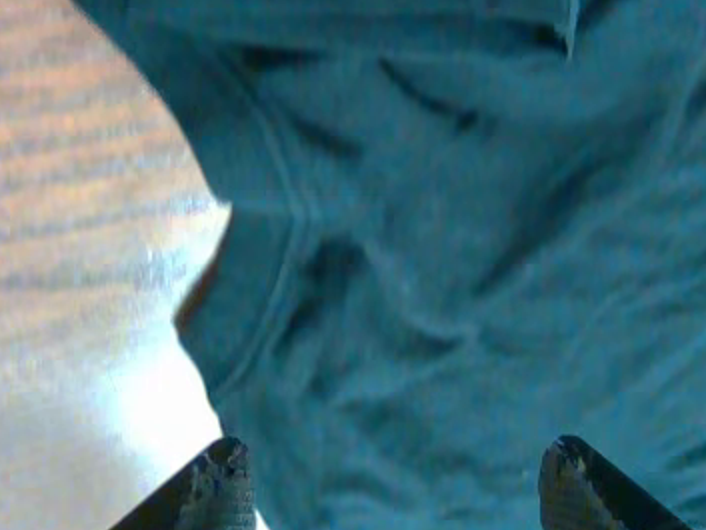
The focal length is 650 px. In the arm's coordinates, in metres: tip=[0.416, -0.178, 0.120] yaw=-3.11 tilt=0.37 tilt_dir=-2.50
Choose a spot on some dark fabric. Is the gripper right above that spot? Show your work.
Dark fabric: pixel (605, 119)
Going straight down, the gripper lands at: (280, 253)
Offset right in the image ≈ 0.116 m
Offset up in the image ≈ 0.042 m
Image right, in the arm's axes = (cos(yaw), sin(yaw)) = (cos(-3.11), sin(-3.11)) = (-1.000, -0.032)
Image up, in the arm's axes = (-sin(yaw), cos(yaw)) = (0.032, -1.000)
Move = offset right × image right + offset up × image up = 0.116 × (-1.000, -0.032) + 0.042 × (0.032, -1.000) = (-0.115, -0.046) m
Goal = tip + move = (0.416, -0.178) + (-0.115, -0.046) = (0.301, -0.224) m
Length of the move = √((-0.115)² + (-0.046)²) = 0.124 m
Lined up (within 0.02 m)? 0.124 ≥ 0.02, so no
